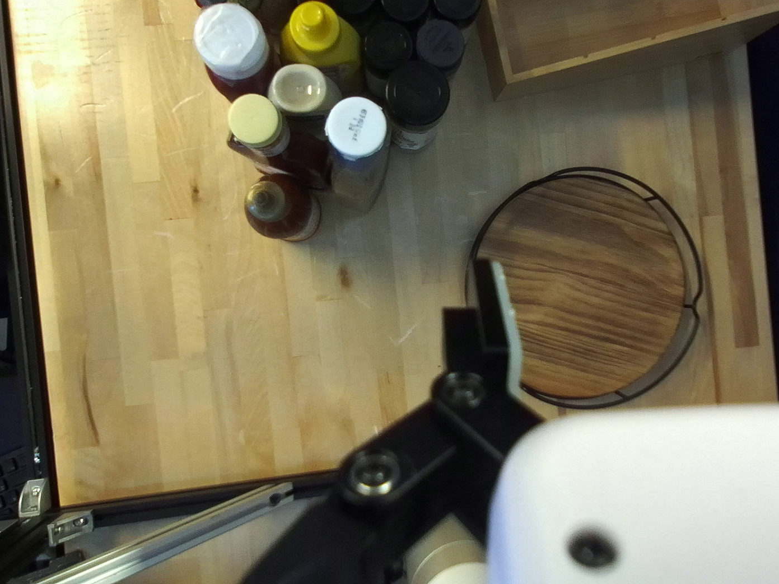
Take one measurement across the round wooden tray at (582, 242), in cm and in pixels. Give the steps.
True size ≈ 22.8 cm
Opposite edges: (551, 180), (627, 386)
Size in the image = √((627 − 551)² + (386 − 180)²) = 220 px
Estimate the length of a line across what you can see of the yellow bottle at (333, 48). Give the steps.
True size ≈ 7.1 cm
Opposite edges: (288, 23), (361, 64)
Size in the image = √((361 − 288)² + (64 − 23)²) = 84 px
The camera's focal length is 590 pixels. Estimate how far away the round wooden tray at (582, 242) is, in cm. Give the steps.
Depth = focal length × true size ÷ size in the image = 590 × 22.8 ÷ 220 = 61.1 cm
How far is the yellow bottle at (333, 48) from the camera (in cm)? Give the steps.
Depth = focal length × true size ÷ size in the image = 590 × 7.1 ÷ 84 = 49.9 cm
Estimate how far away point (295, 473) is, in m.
0.611
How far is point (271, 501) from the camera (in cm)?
57.4
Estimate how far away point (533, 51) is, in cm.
62.0
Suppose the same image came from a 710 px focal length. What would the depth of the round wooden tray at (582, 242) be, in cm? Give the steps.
Depth = focal length × true size ÷ size in the image = 710 × 22.8 ÷ 220 = 73.6 cm
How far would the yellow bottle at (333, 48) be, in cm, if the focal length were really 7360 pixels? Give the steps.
Depth = focal length × true size ÷ size in the image = 7360 × 7.1 ÷ 84 = 622.1 cm
